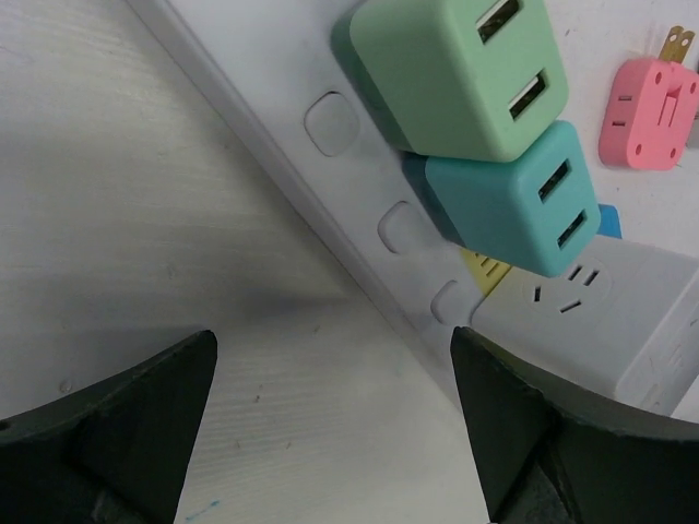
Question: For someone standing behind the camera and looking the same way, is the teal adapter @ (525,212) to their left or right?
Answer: right

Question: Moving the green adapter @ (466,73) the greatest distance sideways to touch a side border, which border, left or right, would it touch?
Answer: left

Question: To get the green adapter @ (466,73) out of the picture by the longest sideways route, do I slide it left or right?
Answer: left

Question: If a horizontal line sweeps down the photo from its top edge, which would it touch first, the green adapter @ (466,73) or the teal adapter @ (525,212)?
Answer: the green adapter

